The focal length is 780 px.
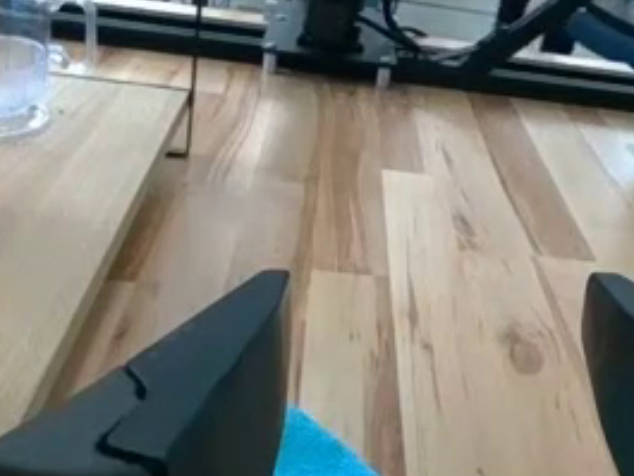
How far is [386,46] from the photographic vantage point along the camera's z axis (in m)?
0.739

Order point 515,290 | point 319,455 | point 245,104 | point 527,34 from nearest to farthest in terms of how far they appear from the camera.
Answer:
point 319,455
point 515,290
point 245,104
point 527,34

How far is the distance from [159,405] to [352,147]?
0.522m

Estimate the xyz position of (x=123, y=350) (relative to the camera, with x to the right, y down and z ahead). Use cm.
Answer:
(-8.5, 4.9, 35.5)

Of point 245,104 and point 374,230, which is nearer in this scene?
point 374,230

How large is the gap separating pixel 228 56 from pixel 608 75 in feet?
1.283

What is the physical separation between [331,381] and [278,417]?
0.835ft

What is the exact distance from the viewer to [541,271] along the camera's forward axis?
0.454 m

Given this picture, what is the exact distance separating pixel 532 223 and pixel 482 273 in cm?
8.4

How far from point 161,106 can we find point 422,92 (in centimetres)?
30.1

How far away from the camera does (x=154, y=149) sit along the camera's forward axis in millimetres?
435

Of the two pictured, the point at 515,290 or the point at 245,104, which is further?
the point at 245,104

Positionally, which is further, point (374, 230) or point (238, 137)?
point (238, 137)

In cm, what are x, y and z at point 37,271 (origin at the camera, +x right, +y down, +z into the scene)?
(-10.8, 1.2, 31.2)

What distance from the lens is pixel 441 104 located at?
696 mm

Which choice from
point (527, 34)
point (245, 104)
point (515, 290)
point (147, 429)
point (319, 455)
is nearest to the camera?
point (147, 429)

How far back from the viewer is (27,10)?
41.9 cm

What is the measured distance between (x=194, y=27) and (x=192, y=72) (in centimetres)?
9.8

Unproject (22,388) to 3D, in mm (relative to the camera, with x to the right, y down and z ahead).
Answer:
(-92, 47, 256)

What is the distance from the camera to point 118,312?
37.9 centimetres

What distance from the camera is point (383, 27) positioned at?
0.743m

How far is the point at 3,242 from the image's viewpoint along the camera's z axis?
13.14 inches

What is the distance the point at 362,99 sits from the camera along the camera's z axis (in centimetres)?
67.8
